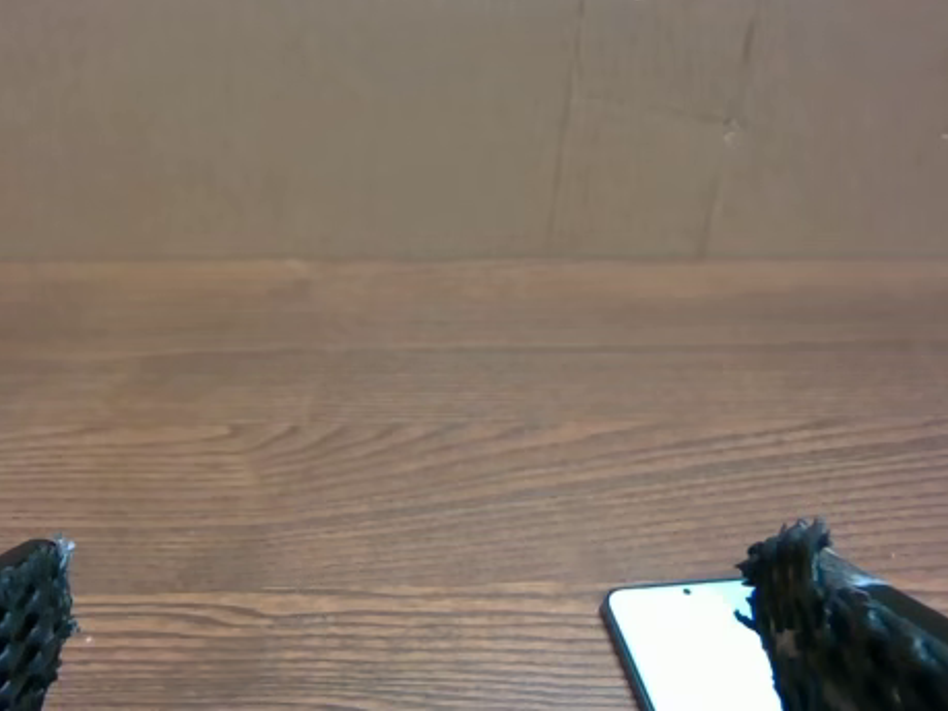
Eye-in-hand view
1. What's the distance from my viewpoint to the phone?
263 millimeters
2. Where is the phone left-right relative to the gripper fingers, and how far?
120 millimeters to the right
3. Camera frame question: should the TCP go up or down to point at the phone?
down
